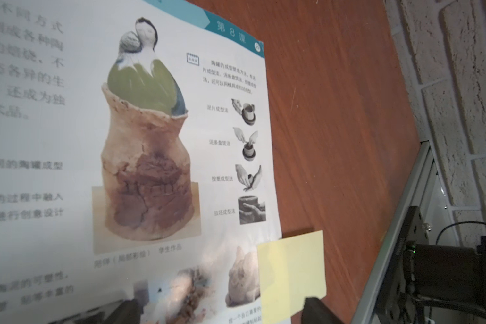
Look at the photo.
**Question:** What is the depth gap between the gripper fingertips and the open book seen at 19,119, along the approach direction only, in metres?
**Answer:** 0.017 metres

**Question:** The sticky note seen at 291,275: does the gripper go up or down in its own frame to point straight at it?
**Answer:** down

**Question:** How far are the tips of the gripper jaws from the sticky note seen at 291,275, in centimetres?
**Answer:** 7.9 centimetres

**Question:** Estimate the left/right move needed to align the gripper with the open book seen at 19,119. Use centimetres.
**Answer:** 7.5 centimetres to the left

